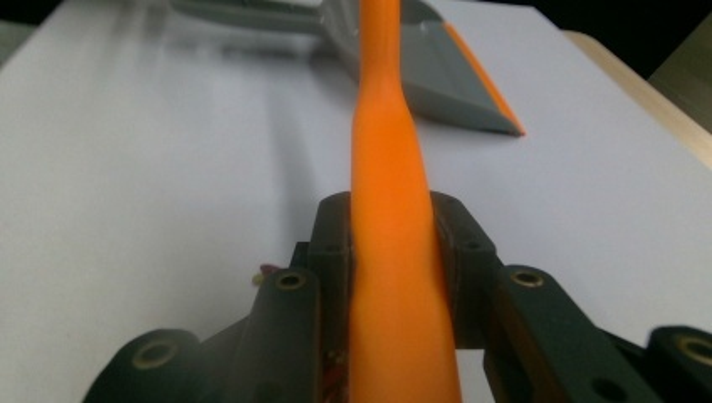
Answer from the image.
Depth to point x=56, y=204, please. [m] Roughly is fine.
0.17 meters or so.
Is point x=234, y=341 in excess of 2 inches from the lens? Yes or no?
yes
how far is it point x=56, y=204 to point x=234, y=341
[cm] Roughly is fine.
Best guess: 16 centimeters.
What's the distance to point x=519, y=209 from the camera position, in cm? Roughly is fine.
Around 22 centimeters.
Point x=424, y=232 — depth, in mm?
Looks like 87 millimeters.
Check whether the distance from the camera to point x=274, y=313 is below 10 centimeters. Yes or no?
yes
